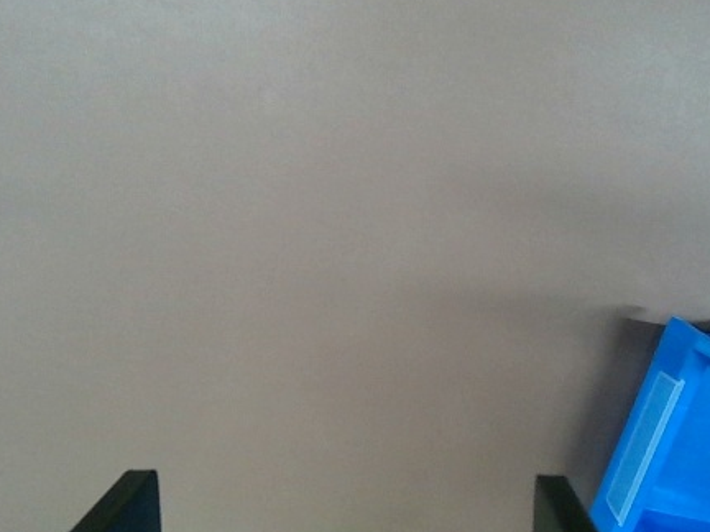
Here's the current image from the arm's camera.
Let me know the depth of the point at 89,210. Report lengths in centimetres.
58 cm
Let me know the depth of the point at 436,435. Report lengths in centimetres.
62 cm
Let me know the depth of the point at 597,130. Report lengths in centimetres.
53 cm
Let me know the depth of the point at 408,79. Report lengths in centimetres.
53 cm
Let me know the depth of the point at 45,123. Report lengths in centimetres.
56 cm
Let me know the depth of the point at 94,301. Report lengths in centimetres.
60 cm
